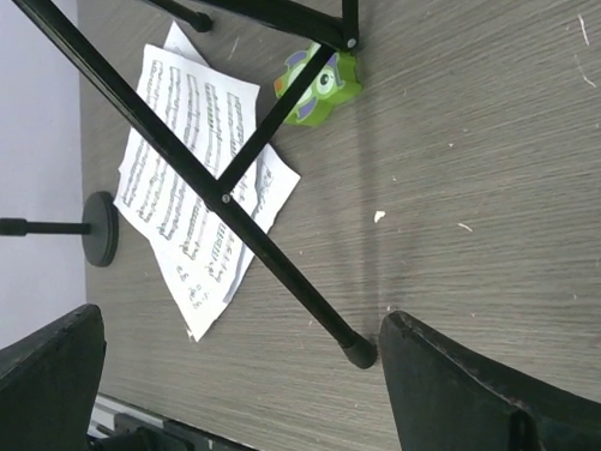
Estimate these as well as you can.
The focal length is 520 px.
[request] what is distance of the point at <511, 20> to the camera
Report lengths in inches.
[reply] 11.8 inches.
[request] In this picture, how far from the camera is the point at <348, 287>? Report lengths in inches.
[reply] 15.0 inches from the camera.
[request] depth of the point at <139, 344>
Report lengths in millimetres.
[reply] Maybe 637 millimetres.
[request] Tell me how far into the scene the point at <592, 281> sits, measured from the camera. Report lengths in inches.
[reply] I'd say 10.4 inches.
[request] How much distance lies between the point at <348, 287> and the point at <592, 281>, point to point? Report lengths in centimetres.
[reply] Somewhere around 16.0 centimetres.
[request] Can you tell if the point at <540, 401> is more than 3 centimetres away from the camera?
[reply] Yes
